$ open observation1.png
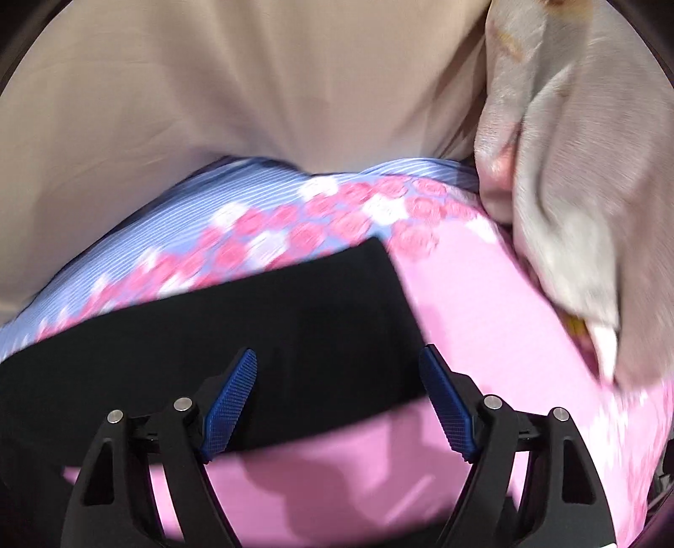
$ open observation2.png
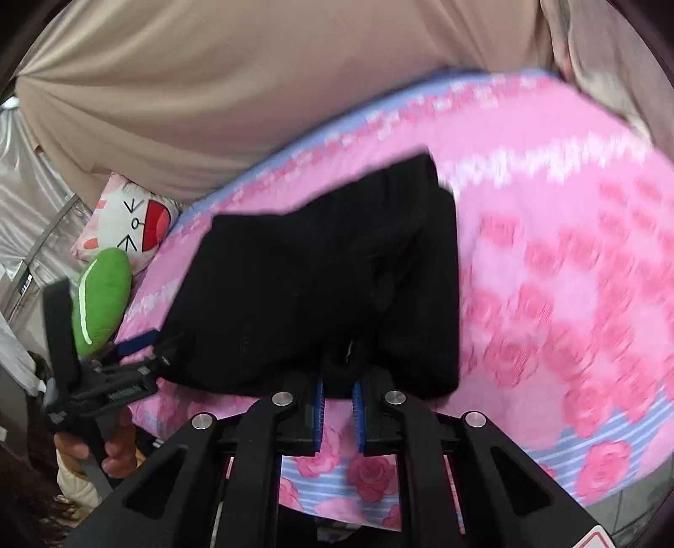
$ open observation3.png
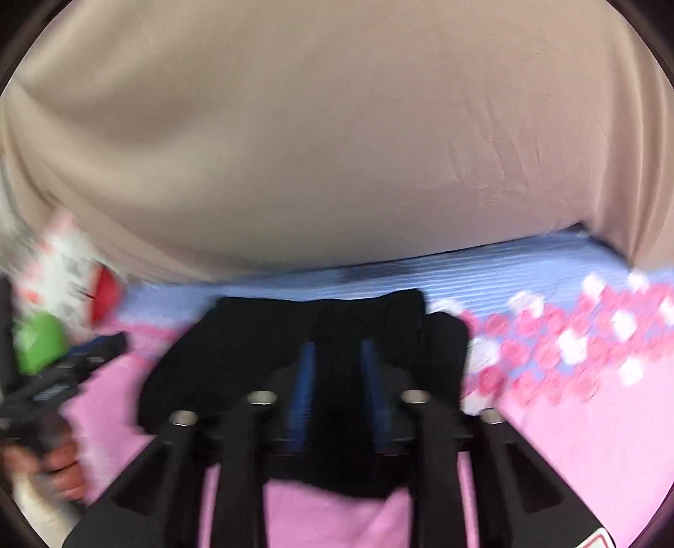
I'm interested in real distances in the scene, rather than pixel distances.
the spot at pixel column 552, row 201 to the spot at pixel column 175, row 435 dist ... 28.0 cm.
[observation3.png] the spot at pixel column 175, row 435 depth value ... 5.6 cm.
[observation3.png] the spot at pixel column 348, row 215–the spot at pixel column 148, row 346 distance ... 45.1 cm.
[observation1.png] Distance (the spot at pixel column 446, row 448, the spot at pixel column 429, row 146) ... 27.7 cm.
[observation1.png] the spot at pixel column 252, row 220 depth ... 22.8 cm.
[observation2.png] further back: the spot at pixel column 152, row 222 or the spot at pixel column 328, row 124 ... The spot at pixel column 152, row 222.
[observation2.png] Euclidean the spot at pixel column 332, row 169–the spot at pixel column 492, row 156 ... 23.7 cm.
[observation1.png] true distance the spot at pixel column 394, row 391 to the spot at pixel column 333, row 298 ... 6.5 cm.
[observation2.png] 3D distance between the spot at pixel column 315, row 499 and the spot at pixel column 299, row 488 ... 1.4 cm.
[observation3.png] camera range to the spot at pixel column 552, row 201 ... 16.0 cm.
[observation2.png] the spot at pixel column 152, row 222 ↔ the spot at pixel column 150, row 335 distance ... 70.9 cm.
